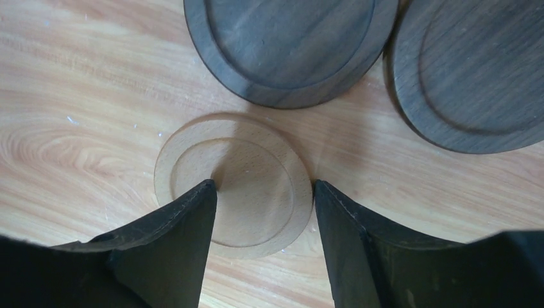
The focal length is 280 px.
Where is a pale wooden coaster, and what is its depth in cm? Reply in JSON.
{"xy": [225, 149], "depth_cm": 14.3}
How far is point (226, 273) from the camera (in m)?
0.184
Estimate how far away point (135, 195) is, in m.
0.169
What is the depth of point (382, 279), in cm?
6.4
